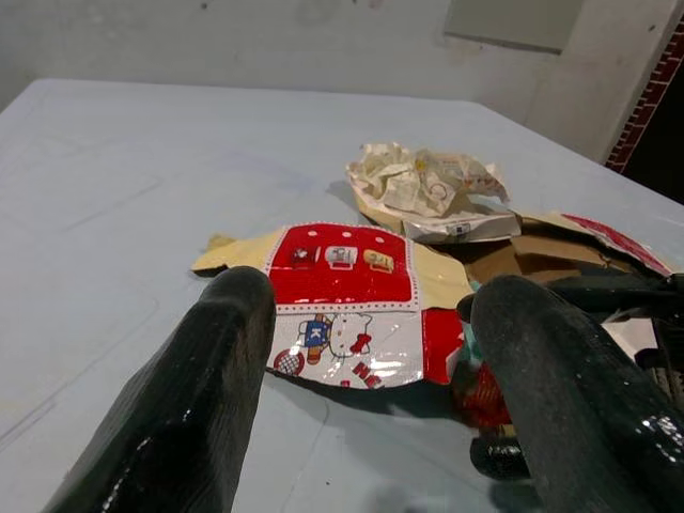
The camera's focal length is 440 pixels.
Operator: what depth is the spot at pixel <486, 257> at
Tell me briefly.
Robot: Roughly 31.3cm.
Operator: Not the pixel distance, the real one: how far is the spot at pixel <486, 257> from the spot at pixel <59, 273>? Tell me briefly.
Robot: 27.9cm or so.
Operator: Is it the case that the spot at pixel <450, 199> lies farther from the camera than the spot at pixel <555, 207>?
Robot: no
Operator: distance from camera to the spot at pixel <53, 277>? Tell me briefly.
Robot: Around 25.4cm.
